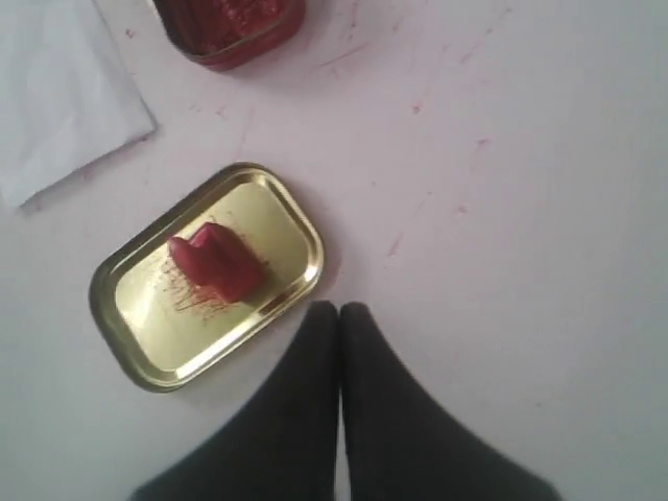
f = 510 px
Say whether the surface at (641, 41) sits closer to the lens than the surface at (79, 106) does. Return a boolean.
true

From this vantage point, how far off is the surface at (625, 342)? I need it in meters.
Roughly 0.255 metres from the viewpoint.

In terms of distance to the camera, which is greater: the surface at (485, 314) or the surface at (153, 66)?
The surface at (153, 66) sits farther back.

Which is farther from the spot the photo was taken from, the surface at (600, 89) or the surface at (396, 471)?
The surface at (600, 89) is more distant.

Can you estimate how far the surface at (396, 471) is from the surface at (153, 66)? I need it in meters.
Roughly 0.308 metres.

